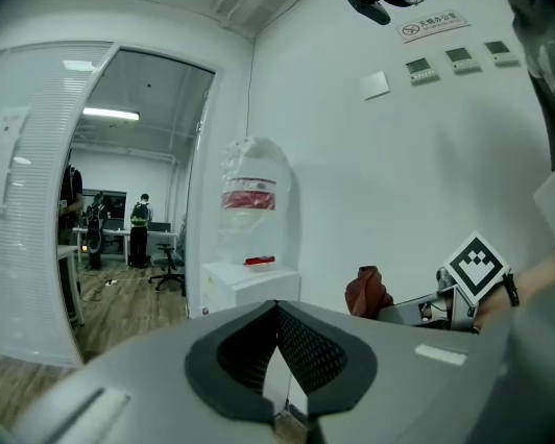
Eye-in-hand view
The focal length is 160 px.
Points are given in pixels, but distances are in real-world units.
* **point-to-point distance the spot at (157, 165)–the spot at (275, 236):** 180.9 inches
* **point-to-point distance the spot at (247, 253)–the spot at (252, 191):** 7.8 inches
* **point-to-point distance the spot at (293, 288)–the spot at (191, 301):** 32.0 inches
